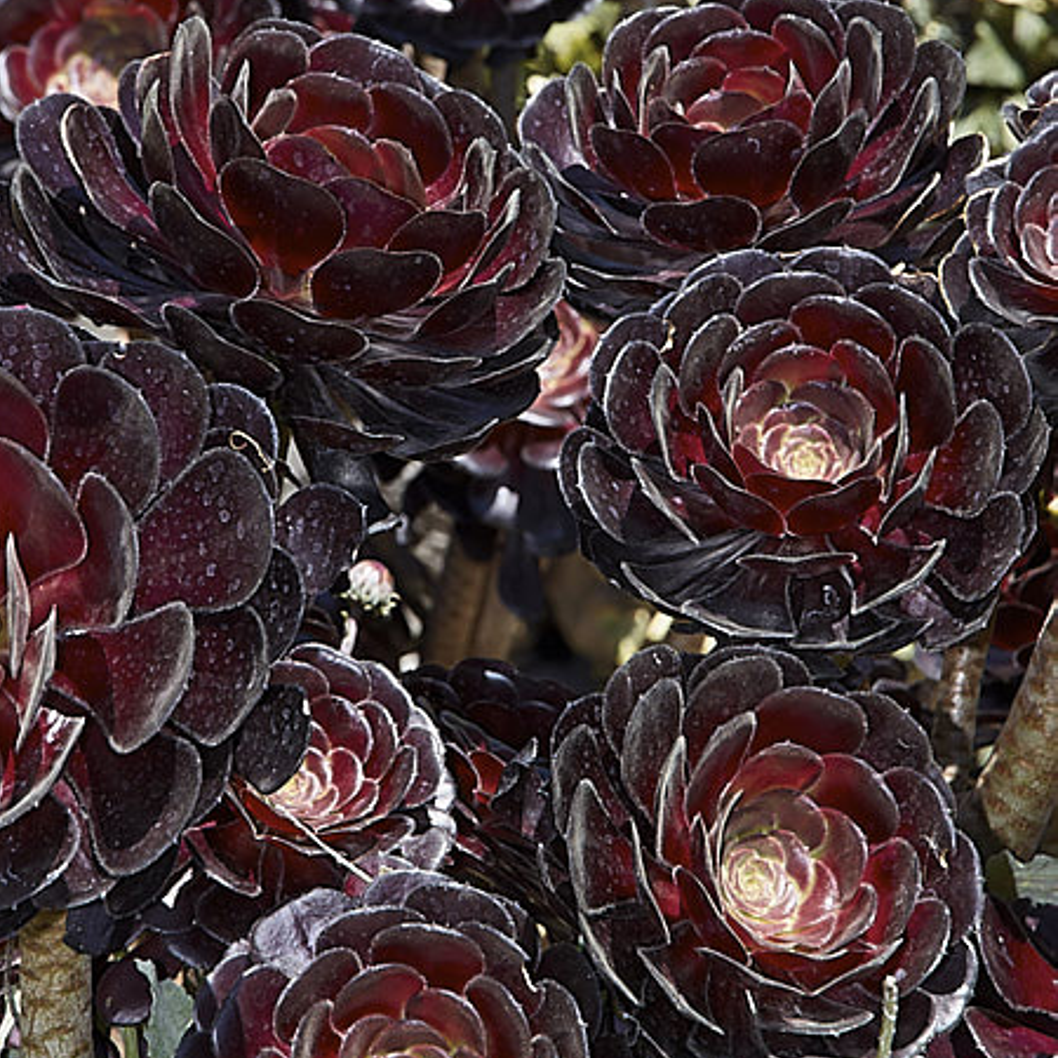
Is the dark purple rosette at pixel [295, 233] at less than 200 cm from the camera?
yes
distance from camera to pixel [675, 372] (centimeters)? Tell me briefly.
From the viewpoint of this photo, pixel [675, 372] is 91.6 cm away.
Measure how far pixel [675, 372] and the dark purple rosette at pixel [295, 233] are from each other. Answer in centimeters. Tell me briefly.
distance from pixel [675, 372] to the dark purple rosette at pixel [295, 233] is roughly 12.3 cm
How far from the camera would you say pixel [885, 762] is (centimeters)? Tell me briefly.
The distance from the camera to pixel [885, 762] is 90.5 cm.
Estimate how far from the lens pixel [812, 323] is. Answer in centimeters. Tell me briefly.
The distance between the lens and pixel [812, 323] is 91.8 cm.
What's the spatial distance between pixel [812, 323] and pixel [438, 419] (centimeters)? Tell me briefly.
From pixel [812, 323] to pixel [438, 419] it is 11.8 cm.
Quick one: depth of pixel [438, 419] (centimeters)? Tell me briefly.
The estimated depth of pixel [438, 419] from the camera is 91.5 cm.
